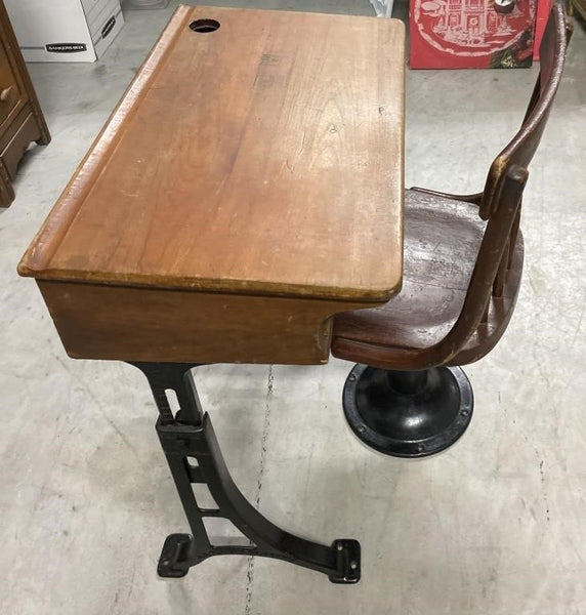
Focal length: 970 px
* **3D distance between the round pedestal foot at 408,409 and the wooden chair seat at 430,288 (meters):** 0.38
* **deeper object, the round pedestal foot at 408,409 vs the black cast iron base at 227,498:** round pedestal foot
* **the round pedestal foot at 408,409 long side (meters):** 0.23
